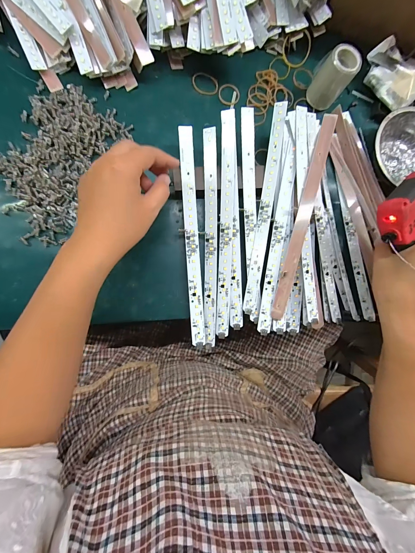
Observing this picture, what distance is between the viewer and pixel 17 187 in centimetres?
31.2

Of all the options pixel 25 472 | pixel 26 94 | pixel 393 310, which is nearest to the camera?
pixel 25 472

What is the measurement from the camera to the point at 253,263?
34.0cm

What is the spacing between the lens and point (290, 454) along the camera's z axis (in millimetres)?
229

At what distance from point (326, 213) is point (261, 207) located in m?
0.094

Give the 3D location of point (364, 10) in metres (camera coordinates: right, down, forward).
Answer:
(0.248, -0.420, 0.393)

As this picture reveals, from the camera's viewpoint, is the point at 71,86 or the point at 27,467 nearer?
the point at 27,467

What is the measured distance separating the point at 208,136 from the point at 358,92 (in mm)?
276

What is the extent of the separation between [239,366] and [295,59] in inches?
20.25

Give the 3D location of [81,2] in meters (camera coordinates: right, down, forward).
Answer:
(-0.152, -0.329, 0.299)

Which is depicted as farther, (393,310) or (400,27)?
(400,27)

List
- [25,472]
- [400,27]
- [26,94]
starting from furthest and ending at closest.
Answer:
[400,27], [26,94], [25,472]

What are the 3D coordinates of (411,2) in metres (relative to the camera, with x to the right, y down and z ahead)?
(0.292, -0.392, 0.356)

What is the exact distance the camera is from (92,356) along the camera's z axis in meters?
0.422

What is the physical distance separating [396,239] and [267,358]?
0.277m

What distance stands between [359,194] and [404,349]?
22.6cm

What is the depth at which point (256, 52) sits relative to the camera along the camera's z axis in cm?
38.0

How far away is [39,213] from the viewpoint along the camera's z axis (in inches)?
12.47

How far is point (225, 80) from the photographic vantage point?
36.8 cm

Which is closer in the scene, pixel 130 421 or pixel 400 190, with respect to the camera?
pixel 400 190

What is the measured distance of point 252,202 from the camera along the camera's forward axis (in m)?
0.343

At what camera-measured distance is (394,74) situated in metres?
0.365

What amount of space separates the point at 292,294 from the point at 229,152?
211 millimetres
